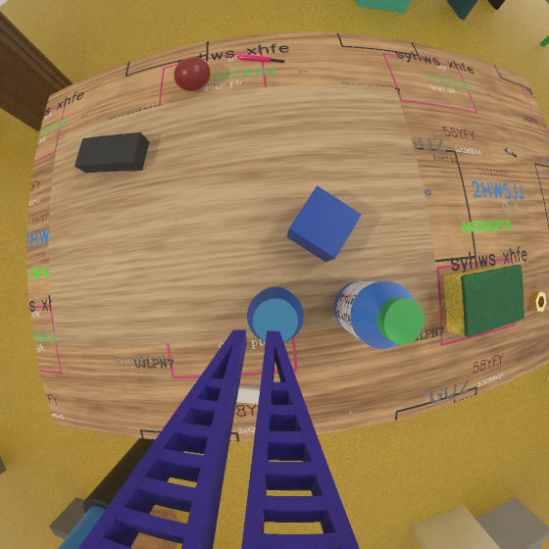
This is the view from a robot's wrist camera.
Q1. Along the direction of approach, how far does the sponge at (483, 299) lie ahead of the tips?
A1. 12.5 cm

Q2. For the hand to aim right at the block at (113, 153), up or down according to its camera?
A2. Up

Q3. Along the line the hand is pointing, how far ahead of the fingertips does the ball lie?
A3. 22.6 cm

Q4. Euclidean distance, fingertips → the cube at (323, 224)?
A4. 14.9 cm

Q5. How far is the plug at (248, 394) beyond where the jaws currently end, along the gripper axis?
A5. 10.0 cm

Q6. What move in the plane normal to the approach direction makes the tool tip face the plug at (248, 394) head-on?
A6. 2.3 cm left; 15.4 cm down

